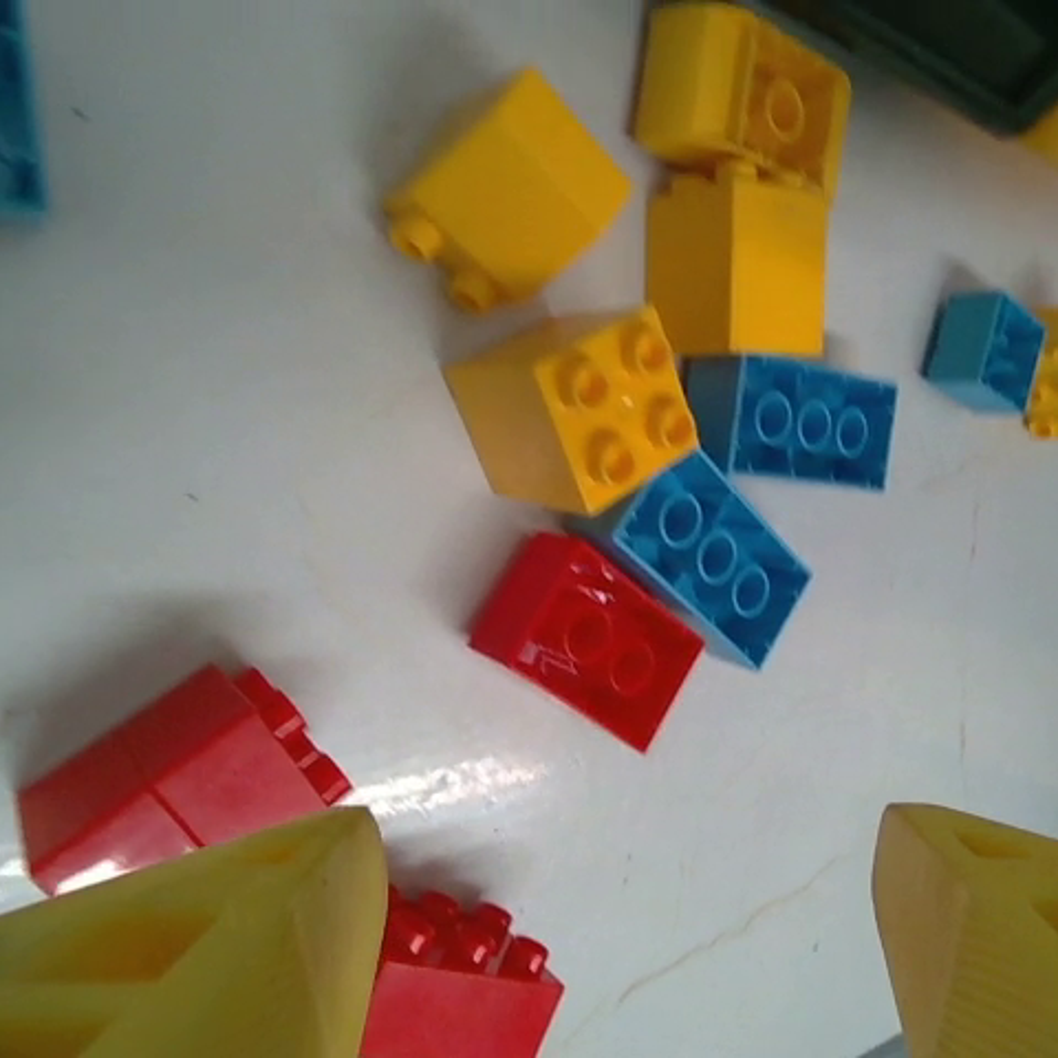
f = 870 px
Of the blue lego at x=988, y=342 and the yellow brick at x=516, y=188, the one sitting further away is the blue lego.
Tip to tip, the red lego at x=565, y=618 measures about fifty-one millimetres.
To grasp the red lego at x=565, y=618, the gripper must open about thirty millimetres.
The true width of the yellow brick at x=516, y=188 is forty-two millimetres.
